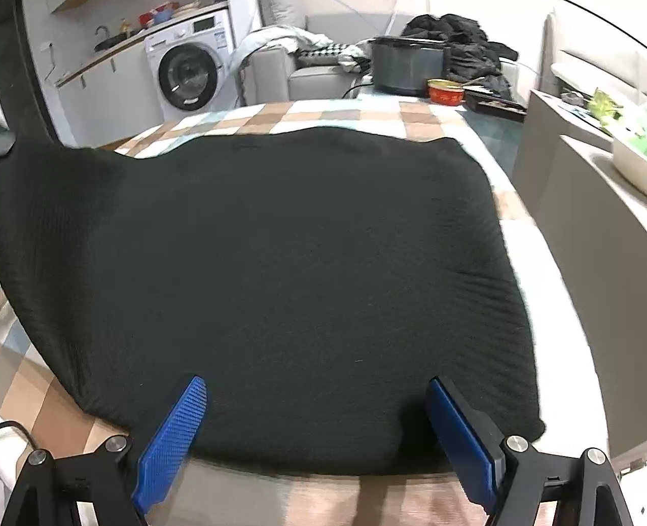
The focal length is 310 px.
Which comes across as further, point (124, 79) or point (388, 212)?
point (124, 79)

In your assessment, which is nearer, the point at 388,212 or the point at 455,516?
the point at 455,516

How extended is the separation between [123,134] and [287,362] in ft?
10.315

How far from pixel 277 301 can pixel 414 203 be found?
0.134 meters

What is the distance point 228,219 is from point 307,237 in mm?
70

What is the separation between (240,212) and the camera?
0.797 feet

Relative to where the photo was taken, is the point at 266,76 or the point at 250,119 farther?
the point at 266,76

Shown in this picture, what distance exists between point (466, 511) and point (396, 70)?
3.971ft

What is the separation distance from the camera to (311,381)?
132 millimetres

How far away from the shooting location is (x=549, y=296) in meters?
0.177

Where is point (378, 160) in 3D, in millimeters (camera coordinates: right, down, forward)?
(54, -102, 293)

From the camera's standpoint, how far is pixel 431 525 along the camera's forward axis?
9.0 centimetres

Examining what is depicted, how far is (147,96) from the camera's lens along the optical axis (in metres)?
2.048

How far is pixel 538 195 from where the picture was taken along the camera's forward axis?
1.990 feet

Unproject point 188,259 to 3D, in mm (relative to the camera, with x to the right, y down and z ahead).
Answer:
(-95, -4, 207)

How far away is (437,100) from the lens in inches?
35.54

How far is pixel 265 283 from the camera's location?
181 millimetres

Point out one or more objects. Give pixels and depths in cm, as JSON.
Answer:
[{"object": "checked tabletop", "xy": [352, 522], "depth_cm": 9.5}]
